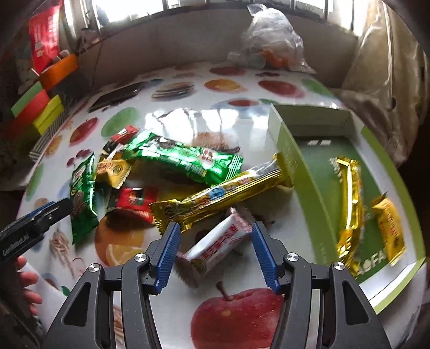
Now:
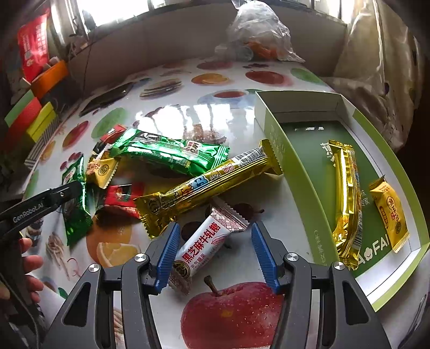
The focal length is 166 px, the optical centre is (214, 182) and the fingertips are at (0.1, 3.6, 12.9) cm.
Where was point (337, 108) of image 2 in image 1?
[346, 124]
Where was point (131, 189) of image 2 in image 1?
[144, 193]
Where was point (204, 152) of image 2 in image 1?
[219, 162]
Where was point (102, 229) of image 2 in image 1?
[112, 231]
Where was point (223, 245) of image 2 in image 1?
[235, 252]
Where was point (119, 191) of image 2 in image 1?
[132, 195]
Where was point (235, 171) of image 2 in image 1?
[251, 183]
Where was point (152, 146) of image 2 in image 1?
[168, 152]
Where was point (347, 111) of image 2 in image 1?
[355, 128]
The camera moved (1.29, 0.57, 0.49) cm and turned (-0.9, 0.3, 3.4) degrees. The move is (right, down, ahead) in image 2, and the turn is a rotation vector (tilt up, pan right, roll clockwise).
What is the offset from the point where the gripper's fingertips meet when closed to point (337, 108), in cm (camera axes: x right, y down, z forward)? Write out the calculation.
Match in image 1: (346, 124)
Lens distortion: too large to triangulate
Depth by eye ≈ 18.6 cm
Right of the camera ≈ 19.2 cm
Down from the camera ≈ -11.6 cm
Offset = (right, down, depth) − fingertips = (19.2, -11.6, 18.6) − (0.1, 3.6, 12.9) = (19.1, -15.2, 5.7) cm
Is that point where the fingertips would close? no
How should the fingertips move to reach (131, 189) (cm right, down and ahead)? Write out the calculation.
Match in image 1: (144, 193)
Lens distortion: too large to triangulate
Depth by eye ≈ 15.0 cm
Right of the camera ≈ -8.3 cm
Down from the camera ≈ 0.7 cm
Offset = (right, down, depth) − fingertips = (-8.3, 0.7, 15.0) − (0.1, 3.6, 12.9) = (-8.4, -2.9, 2.1) cm
Is that point where the fingertips would close? no
